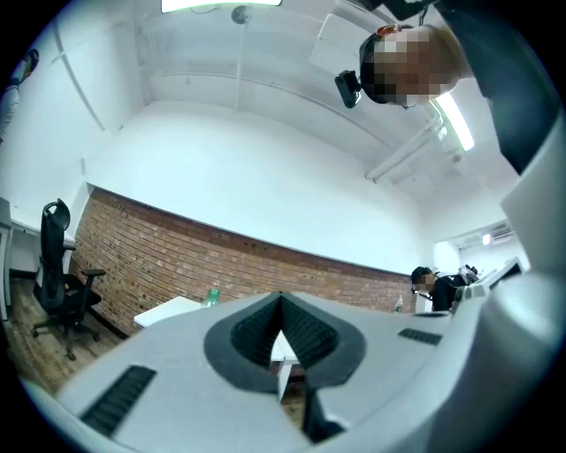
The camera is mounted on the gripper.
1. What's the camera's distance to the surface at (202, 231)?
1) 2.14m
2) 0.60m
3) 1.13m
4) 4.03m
3
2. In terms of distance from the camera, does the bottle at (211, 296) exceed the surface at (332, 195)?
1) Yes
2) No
2
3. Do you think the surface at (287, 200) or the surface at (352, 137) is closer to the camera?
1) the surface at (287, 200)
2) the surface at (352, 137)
1
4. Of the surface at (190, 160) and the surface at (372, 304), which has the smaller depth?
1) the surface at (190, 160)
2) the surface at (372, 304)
1
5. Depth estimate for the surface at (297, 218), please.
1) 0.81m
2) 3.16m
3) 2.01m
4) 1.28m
4
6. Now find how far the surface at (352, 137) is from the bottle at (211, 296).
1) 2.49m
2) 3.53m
1
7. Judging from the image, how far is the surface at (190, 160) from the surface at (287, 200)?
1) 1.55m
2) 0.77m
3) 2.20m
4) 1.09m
4
